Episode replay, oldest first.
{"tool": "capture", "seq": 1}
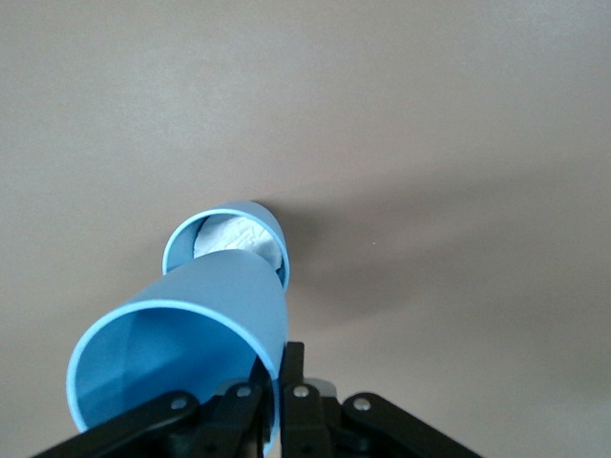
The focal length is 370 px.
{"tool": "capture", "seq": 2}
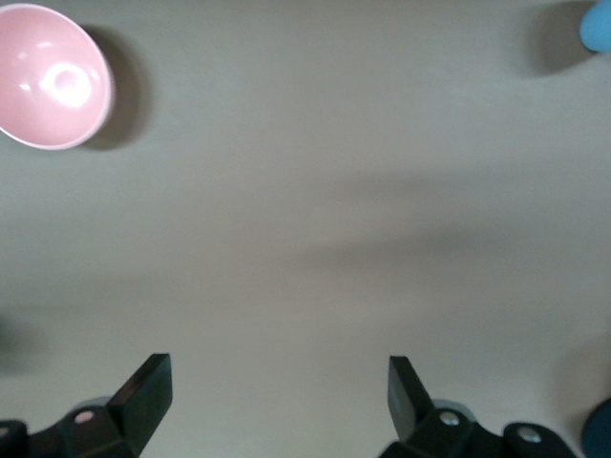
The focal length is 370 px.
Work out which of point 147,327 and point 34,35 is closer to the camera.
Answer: point 34,35
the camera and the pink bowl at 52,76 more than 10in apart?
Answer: yes
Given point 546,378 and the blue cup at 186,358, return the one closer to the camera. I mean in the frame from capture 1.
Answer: blue cup at 186,358
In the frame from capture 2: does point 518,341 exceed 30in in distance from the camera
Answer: no
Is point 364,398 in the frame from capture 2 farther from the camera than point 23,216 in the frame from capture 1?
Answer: yes
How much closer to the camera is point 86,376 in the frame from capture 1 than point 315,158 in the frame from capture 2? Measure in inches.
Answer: 12.8
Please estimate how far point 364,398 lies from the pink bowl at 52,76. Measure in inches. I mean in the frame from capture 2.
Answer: 22.8
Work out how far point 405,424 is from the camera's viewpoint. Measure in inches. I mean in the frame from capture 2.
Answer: 4.8
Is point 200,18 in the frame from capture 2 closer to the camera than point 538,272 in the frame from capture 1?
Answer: no
